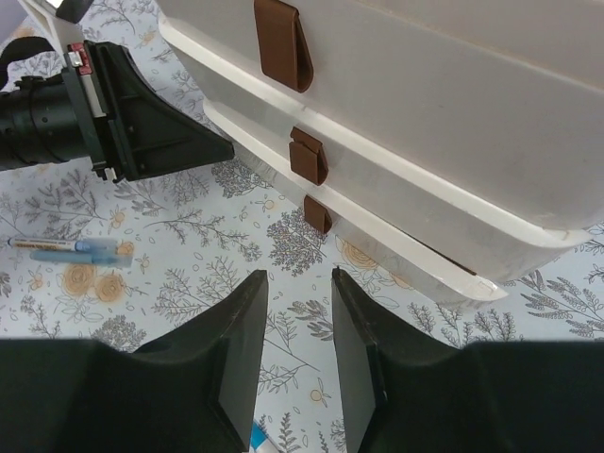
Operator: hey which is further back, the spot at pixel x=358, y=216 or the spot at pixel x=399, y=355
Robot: the spot at pixel x=358, y=216
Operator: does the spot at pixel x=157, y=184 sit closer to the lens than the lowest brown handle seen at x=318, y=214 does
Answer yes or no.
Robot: no
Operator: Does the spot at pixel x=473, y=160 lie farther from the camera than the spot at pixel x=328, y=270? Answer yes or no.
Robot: no
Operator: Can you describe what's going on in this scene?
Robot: A robot gripper's dark fingers are in the foreground, while a second black gripper reaches in from the left. At the upper right are stacked white tiers with brown tabs, standing on a surface with a botanical print. A few slim, blue-tinted objects lie on that surface.
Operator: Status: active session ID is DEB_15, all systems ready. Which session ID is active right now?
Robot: DEB_15
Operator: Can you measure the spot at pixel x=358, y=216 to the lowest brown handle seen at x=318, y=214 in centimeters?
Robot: 5.5 centimetres
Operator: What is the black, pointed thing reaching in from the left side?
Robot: Another robot arm's gripper
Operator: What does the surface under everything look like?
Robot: It is a pale surface printed with grey leafy sprigs and small tan flowers.
